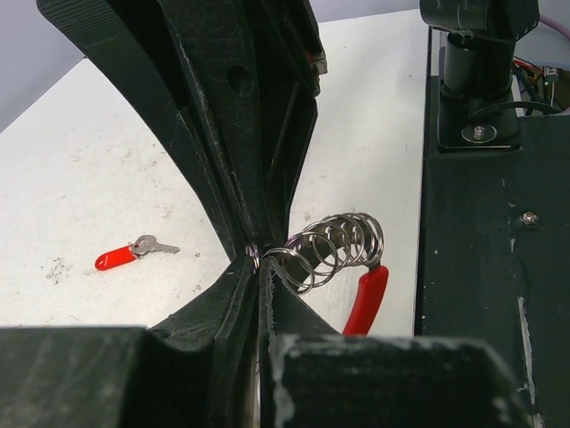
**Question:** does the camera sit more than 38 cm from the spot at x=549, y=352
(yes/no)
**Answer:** No

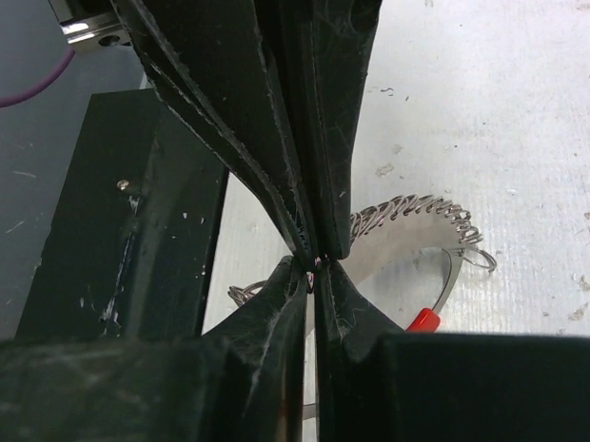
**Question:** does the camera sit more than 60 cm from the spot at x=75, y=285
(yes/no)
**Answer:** No

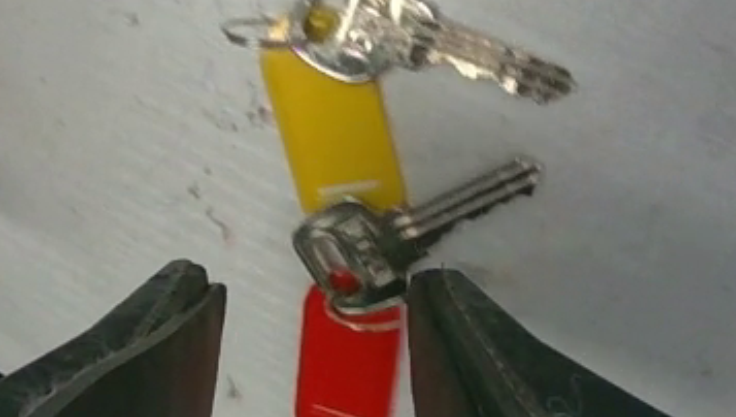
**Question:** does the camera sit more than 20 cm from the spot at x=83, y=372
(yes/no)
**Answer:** No

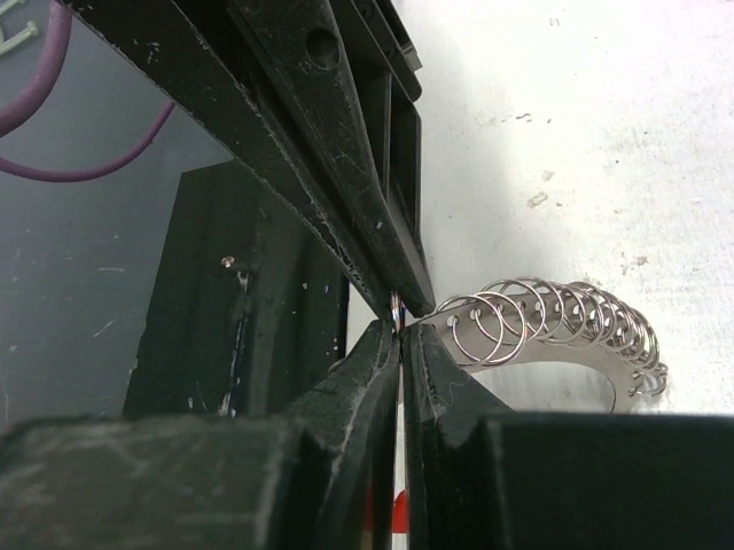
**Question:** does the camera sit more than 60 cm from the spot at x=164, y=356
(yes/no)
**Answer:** No

